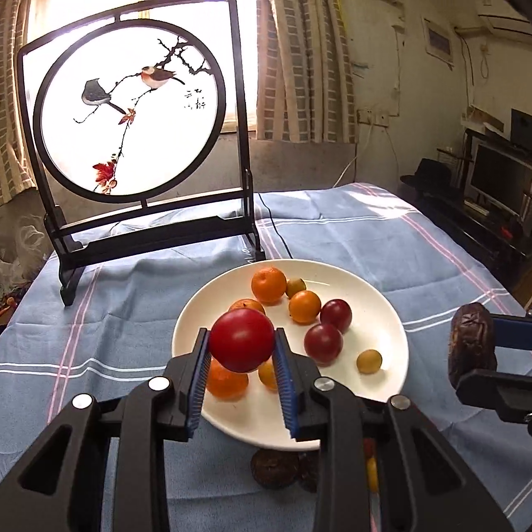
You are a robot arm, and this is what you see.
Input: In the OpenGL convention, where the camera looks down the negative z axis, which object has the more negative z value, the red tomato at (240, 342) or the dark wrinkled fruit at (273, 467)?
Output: the dark wrinkled fruit
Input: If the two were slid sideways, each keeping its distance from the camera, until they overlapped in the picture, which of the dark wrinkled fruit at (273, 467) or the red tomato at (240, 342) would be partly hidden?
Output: the dark wrinkled fruit
